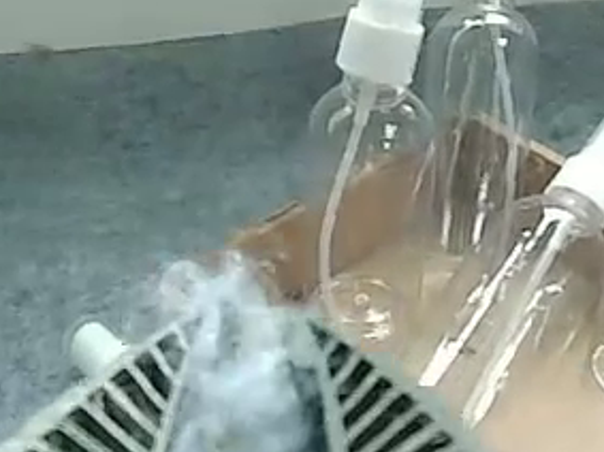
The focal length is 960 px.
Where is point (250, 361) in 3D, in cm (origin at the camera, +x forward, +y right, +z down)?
(12.5, -0.7, 1.7)

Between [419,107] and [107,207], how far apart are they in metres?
0.163

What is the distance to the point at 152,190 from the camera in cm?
41.1

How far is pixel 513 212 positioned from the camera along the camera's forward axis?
32.6cm

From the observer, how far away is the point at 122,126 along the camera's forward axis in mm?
446

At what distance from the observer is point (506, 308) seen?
317 mm

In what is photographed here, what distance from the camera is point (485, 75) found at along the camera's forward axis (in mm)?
347

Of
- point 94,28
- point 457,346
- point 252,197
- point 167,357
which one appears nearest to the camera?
point 167,357

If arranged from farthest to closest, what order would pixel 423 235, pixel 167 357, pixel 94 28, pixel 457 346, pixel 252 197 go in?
pixel 94 28 → pixel 252 197 → pixel 423 235 → pixel 457 346 → pixel 167 357

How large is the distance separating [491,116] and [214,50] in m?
0.193

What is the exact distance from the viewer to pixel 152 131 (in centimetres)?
44.3

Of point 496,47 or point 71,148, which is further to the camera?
point 71,148

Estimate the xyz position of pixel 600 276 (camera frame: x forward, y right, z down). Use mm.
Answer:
(328, 102, 17)

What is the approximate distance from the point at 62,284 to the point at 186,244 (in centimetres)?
5.0

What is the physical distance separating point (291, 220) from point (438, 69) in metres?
0.080

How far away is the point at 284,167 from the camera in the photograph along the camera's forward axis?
1.390ft

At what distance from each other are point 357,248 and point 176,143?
114 millimetres

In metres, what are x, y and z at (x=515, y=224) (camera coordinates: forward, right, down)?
(0.322, 0.072, 0.000)

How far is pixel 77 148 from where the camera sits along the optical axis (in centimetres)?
43.3

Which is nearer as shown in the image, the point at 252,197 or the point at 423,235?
the point at 423,235

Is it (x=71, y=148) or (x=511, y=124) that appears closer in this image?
(x=511, y=124)

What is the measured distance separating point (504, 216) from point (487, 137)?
37 millimetres

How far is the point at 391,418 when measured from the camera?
0.114 m
